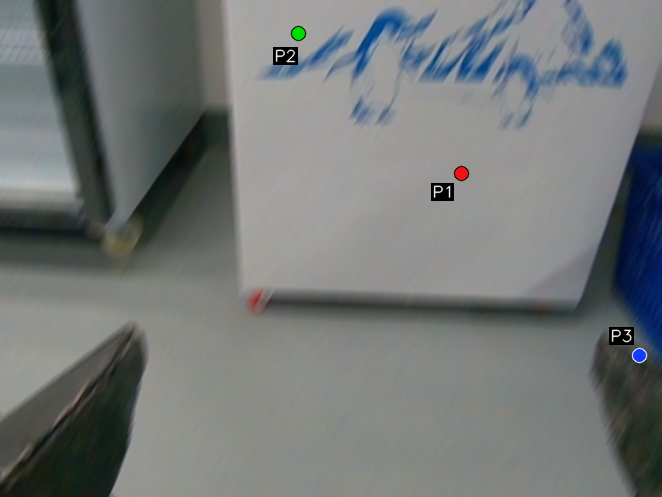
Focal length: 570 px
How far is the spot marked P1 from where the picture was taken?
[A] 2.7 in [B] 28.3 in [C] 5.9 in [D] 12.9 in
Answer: B
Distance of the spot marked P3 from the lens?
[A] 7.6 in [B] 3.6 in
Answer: B
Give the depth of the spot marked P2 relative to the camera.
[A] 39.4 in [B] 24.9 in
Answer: B
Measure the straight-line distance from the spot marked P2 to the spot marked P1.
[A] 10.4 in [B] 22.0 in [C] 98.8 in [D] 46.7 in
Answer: A
